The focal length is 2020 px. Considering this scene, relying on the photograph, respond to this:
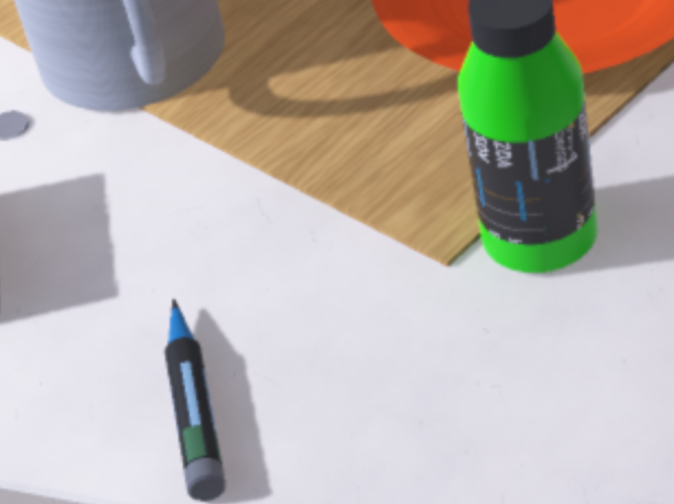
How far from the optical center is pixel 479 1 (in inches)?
27.83

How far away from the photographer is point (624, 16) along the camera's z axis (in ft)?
2.83

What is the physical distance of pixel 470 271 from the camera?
0.77 meters

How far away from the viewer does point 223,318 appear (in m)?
0.78

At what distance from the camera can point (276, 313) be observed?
775mm

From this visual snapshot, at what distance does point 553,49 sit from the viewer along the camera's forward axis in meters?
0.71

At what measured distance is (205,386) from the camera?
2.427ft

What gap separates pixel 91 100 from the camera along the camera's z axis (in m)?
0.88
